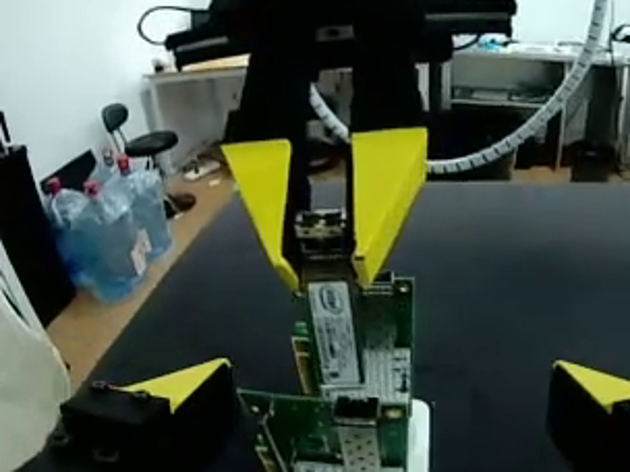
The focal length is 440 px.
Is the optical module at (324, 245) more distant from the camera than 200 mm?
nope
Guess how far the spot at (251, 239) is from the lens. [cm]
56.7 cm
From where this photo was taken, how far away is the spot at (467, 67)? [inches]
97.8 in
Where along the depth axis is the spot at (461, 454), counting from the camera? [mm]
267 mm
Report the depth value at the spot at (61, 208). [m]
1.692 m
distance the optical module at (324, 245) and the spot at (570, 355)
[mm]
315 mm
